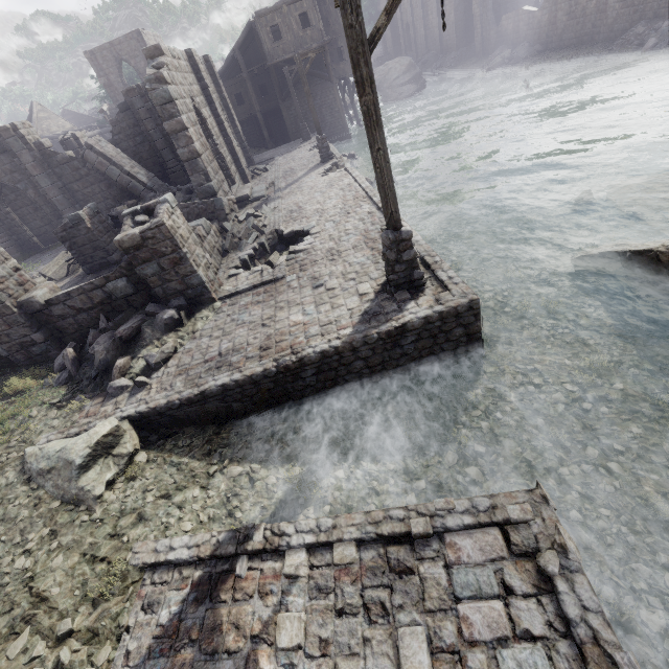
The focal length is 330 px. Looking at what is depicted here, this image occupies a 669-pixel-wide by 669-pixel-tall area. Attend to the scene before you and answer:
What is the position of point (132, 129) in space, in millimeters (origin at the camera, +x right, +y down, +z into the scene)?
(-13568, -13778, 22438)

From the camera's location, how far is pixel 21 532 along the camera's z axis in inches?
204

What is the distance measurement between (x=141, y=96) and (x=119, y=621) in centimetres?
2717

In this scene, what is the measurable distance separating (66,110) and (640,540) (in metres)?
82.4

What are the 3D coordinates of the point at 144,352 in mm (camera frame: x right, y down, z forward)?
(-4460, 430, 7863)

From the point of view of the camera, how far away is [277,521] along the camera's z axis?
208 inches

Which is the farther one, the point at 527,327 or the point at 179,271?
the point at 179,271

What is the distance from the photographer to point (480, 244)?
433 inches

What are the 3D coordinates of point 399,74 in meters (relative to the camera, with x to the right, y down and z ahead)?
(8.62, -34.29, 44.16)

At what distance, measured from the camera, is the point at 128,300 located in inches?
360

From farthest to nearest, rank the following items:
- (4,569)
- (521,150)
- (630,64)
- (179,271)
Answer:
1. (630,64)
2. (521,150)
3. (179,271)
4. (4,569)

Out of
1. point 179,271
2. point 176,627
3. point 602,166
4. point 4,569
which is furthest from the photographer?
point 602,166

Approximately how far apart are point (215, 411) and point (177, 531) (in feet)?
7.03

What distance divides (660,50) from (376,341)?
30.2 meters

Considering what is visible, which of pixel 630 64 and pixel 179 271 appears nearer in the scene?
pixel 179 271

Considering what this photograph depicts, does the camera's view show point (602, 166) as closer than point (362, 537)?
No

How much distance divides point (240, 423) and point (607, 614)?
605cm

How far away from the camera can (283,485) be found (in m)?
5.73

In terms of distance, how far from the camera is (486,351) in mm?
7320

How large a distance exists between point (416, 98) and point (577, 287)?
3978cm

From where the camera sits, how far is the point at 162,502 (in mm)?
5555

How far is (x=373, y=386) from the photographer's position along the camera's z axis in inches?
273

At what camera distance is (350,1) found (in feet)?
14.7
